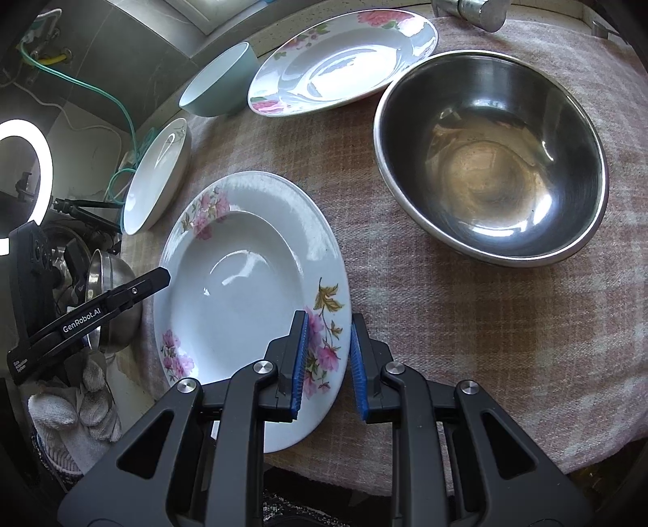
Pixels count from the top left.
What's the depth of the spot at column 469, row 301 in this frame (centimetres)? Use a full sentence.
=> The range from the camera to the spot at column 469, row 301 is 11.6 cm.
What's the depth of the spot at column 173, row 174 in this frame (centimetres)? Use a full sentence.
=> The range from the camera to the spot at column 173, row 174 is 23.3 cm.
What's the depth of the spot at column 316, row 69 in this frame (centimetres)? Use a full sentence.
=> The range from the camera to the spot at column 316, row 69 is 20.7 cm.
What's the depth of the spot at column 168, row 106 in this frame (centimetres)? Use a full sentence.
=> The range from the camera to the spot at column 168, row 106 is 43.5 cm.
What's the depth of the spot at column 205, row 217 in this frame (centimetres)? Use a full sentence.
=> The range from the camera to the spot at column 205, row 217 is 18.2 cm.
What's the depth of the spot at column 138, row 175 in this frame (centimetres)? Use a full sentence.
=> The range from the camera to the spot at column 138, row 175 is 31.7 cm.
